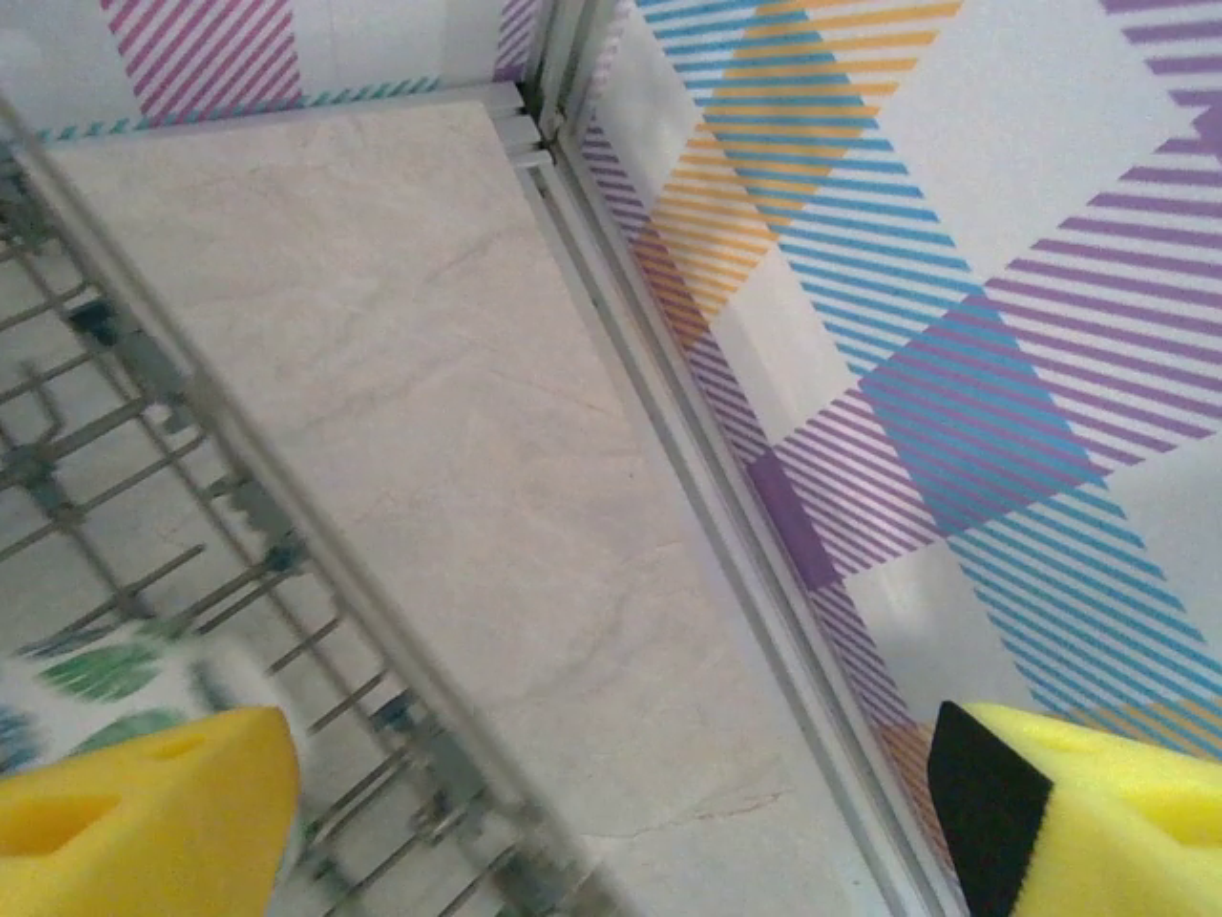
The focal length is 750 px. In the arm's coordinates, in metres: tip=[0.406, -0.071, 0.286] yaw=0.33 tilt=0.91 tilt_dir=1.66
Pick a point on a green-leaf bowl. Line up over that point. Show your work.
Green-leaf bowl: at (98, 673)
Going straight down, the gripper lands at: (435, 781)
Gap right in the picture ≈ -0.104 m
Gap up in the picture ≈ 0.025 m
Picture right, in the arm's axes = (cos(yaw), sin(yaw)) = (cos(0.33), sin(0.33)) = (0.946, 0.324)
Picture up, in the arm's axes = (-sin(yaw), cos(yaw)) = (-0.324, 0.946)
Move = gap right × picture right + gap up × picture up = -0.104 × (0.946, 0.324) + 0.025 × (-0.324, 0.946) = (-0.106, -0.010) m
Target = tip + move = (0.406, -0.071) + (-0.106, -0.010) = (0.300, -0.081) m
Length of the move = √((-0.106)² + (-0.010)²) = 0.106 m
Already lined up (within 0.02 m)? 0.106 ≥ 0.02, so no
